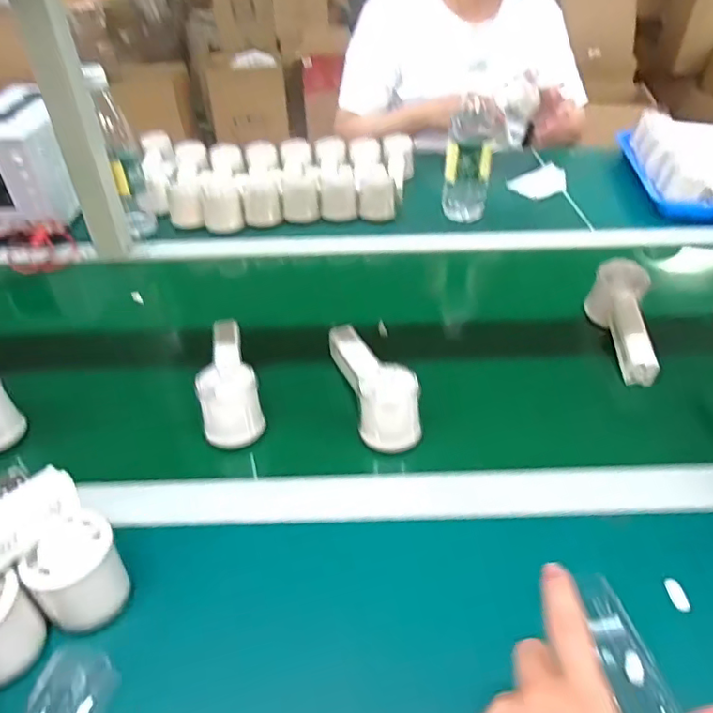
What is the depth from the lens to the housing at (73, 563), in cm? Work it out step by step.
Edges: (50, 529), (114, 618)
Physical span parallel to the image plane: about 7.5 cm
Span in the image = sqrt((114 - 50)^2 + (618 - 529)^2) = 110 px
Focal length: about 550 px
Depth = focal length * physical span / span in the image = 550 * 7.5 / 110 = 37.5 cm
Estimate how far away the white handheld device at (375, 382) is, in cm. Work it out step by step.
Edges: (350, 325), (396, 453)
Physical span parallel to the image plane: about 13.4 cm
Span in the image = sqrt((396 - 350)^2 + (453 - 325)^2) = 136 px
Depth = focal length * physical span / span in the image = 550 * 13.4 / 136 = 54.2 cm
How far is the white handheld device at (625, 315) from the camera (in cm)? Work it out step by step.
Edges: (614, 258), (627, 385)
Physical span parallel to the image plane: about 14.0 cm
Span in the image = sqrt((627 - 614)^2 + (385 - 258)^2) = 128 px
Depth = focal length * physical span / span in the image = 550 * 14.0 / 128 = 60.2 cm
